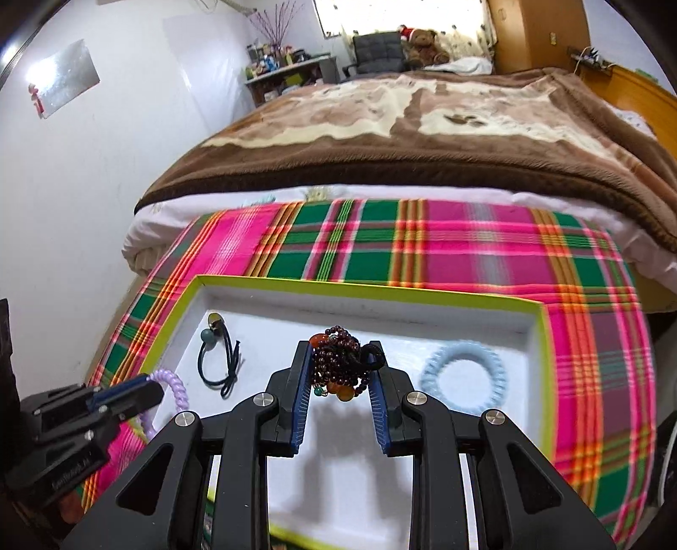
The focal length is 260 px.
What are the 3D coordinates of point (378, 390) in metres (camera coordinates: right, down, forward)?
(0.014, 0.041, 0.086)

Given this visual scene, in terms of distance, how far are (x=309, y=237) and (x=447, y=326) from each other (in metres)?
0.16

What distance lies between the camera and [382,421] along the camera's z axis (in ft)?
0.24

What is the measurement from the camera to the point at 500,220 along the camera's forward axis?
0.699ft

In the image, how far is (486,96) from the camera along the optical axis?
738 millimetres

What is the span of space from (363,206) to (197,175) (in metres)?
0.46

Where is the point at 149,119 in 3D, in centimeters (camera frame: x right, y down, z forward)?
(-111.1, -93.4, 103.1)

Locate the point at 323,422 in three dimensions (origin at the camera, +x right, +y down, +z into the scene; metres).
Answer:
(-0.009, 0.090, 0.141)

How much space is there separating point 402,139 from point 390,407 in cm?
53.3

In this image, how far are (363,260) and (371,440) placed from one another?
143 millimetres

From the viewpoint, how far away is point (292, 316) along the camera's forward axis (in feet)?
0.65

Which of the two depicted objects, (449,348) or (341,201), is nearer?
(449,348)

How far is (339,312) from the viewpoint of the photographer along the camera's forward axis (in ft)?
0.61

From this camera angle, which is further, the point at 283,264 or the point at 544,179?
the point at 544,179

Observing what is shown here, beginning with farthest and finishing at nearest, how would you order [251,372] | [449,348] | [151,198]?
1. [151,198]
2. [251,372]
3. [449,348]

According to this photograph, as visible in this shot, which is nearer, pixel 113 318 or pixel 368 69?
pixel 113 318

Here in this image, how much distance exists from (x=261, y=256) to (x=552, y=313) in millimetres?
268

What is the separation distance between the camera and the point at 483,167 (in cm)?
31.0

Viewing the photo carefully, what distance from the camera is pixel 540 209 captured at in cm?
20.6

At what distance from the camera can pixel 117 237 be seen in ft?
3.26

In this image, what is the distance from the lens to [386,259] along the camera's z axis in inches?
8.52

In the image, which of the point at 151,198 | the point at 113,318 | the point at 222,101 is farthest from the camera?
the point at 222,101

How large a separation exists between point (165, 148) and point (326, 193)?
4.833 ft
